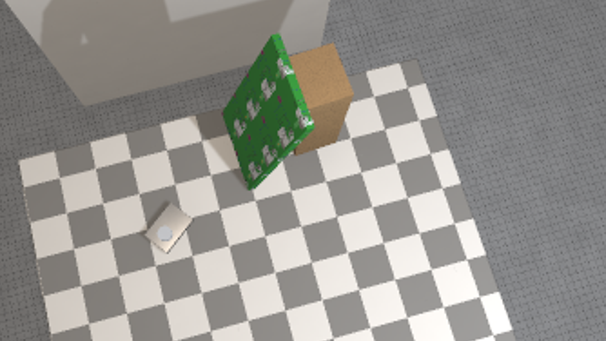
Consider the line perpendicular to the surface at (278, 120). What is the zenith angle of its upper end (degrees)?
72
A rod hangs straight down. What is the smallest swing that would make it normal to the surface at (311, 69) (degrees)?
0
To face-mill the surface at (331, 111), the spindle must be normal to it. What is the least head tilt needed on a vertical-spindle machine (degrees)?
90
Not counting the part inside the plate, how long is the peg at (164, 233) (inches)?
0.4
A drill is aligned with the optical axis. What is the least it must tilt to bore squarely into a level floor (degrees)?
13
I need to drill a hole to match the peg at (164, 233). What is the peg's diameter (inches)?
0.8
